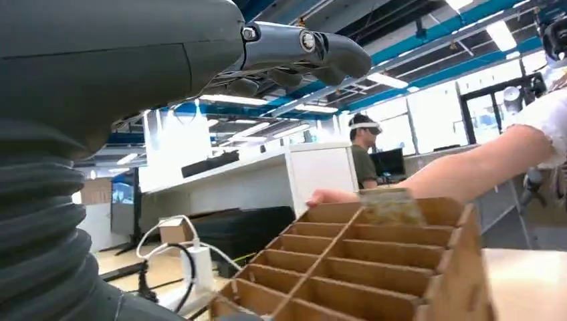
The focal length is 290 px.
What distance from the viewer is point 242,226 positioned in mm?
693

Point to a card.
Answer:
[390, 204]
